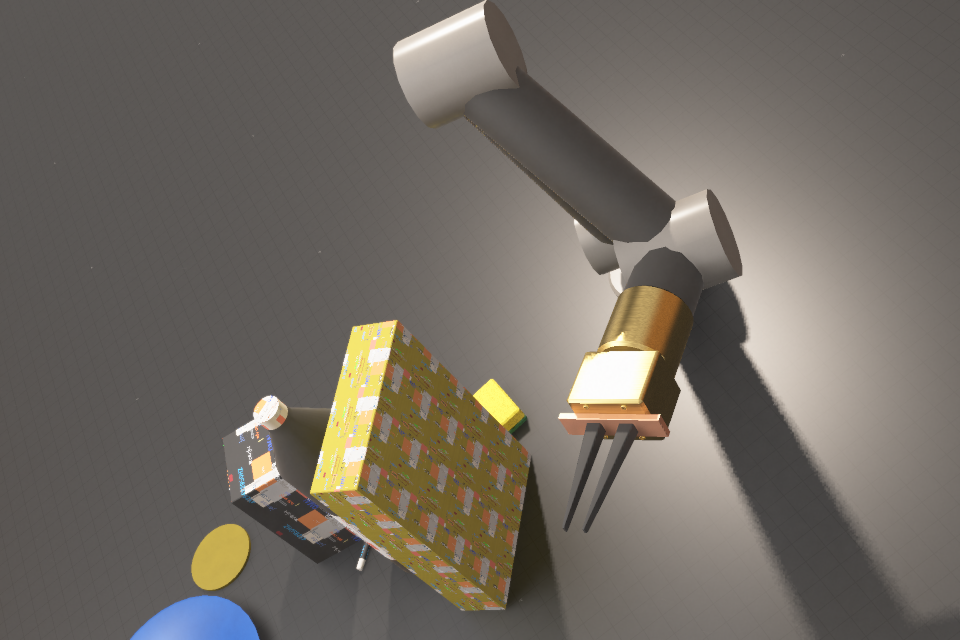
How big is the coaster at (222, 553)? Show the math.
Actual size ~ 8.8 cm
Edge pixels: (205, 589), (237, 525)
Size in pixels = sqrt((237 - 205)**2 + (589 - 525)**2) = 72 px
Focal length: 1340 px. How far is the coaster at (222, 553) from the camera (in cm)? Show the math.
Distance = focal length * actual size / size in pixels = 1340 * 8.8 / 72 = 163.8 cm
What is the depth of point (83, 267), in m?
2.198
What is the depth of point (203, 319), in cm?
196.8
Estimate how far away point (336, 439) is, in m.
1.281
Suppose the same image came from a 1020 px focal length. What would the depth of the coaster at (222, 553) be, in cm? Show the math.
Distance = focal length * actual size / size in pixels = 1020 * 8.8 / 72 = 124.7 cm
